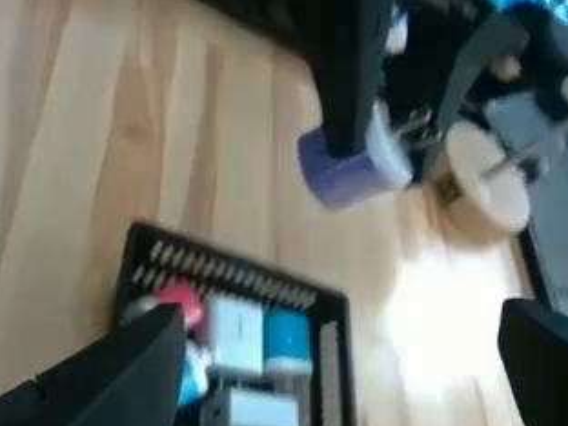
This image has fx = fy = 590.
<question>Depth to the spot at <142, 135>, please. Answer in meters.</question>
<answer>0.437</answer>
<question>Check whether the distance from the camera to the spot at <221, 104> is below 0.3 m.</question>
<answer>No</answer>
